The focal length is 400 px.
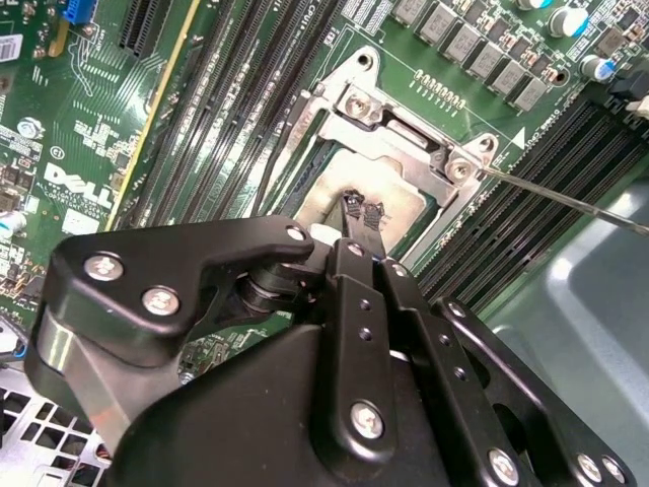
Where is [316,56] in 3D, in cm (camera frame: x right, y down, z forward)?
(-0.2, -6.2, 13.5)

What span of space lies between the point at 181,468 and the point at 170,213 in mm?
125

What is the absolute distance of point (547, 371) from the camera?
15.9 cm

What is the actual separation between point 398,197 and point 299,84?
0.180ft

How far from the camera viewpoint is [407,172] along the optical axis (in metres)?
0.150

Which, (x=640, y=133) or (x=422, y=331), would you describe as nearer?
(x=422, y=331)

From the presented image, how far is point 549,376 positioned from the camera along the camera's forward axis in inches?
6.20

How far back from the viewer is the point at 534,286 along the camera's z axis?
0.599 feet

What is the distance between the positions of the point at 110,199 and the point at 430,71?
0.133m

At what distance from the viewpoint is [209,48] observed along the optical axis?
0.132 meters

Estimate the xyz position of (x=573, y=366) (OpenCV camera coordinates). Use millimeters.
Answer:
(95, 48, 151)

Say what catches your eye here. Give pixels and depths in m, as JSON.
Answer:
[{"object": "lever", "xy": [568, 201], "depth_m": 0.113}]

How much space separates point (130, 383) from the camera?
0.066m

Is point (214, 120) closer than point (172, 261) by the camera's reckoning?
No

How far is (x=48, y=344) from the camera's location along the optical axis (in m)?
0.072

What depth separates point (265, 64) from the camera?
13.5cm

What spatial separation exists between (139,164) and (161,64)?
3.7cm

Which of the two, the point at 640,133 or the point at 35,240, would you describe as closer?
the point at 640,133
